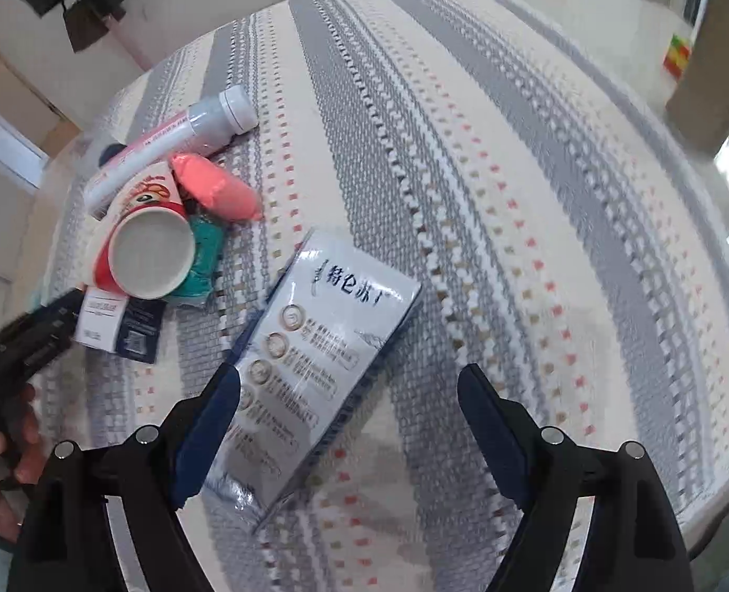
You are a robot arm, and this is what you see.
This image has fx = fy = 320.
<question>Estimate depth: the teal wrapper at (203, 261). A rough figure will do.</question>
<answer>0.18 m</answer>
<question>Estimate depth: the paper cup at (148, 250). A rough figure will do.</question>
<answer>0.14 m</answer>
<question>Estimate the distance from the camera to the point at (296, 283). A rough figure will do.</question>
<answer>0.14 m</answer>
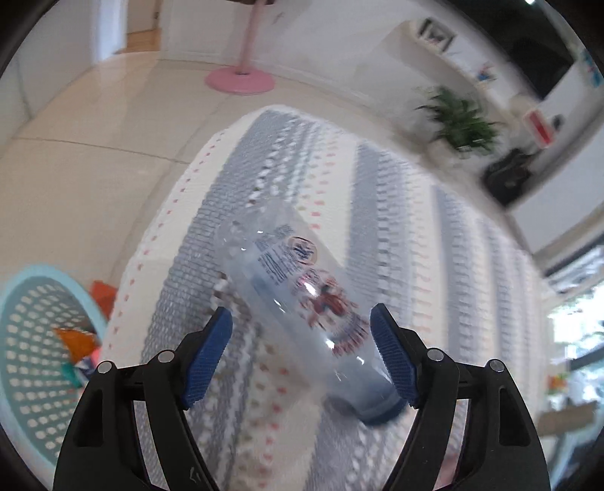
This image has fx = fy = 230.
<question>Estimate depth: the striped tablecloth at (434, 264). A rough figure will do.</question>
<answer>0.21 m</answer>
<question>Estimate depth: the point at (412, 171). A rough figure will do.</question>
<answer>0.27 m</answer>
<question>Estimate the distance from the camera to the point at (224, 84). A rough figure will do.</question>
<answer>0.87 m</answer>
